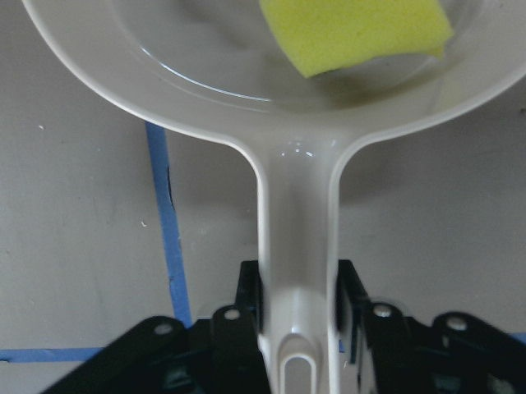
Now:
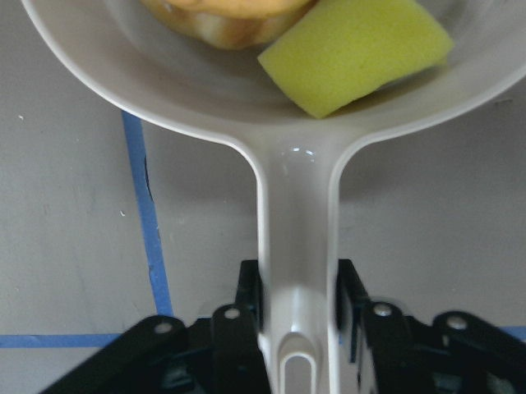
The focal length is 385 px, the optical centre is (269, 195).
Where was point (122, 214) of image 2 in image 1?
[143, 225]
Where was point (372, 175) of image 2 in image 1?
[395, 184]
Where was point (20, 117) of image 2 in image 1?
[41, 127]
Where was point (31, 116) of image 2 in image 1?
[52, 126]
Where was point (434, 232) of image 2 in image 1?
[455, 240]
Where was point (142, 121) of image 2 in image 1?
[166, 131]
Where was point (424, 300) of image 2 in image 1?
[445, 307]
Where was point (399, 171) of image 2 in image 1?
[422, 180]
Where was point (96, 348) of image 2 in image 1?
hidden
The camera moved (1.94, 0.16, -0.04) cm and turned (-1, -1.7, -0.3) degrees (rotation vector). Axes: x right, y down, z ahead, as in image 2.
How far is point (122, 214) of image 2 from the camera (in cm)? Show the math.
In image 1: (143, 225)
Lens distortion: small
Without the rotation = (143, 225) rotated by (1, 1.7, 0.3) degrees = (156, 217)
Parallax in x = 156 - 122 = 34 px
Pixels from centre = 156 - 269 = -113 px
Depth = (focal length · move right - pixels from centre · move ahead) / parallax = (385 · 1.94 - (-113) · (-0.04)) / 34 = (746.9 - 4.52) / 34 = 742.38 / 34 = 21.8 cm
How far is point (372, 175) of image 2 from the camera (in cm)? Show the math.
In image 1: (395, 184)
Lens distortion: small
Without the rotation = (395, 184) rotated by (1, 1.7, 0.3) degrees = (408, 178)
Parallax in x = 408 - 372 = 36 px
Pixels from centre = 408 - 269 = 139 px
Depth = (focal length · move right - pixels from centre · move ahead) / parallax = (385 · 1.94 - 139 · (-0.04)) / 36 = (746.9 - (-5.56)) / 36 = 752.46 / 36 = 20.9 cm
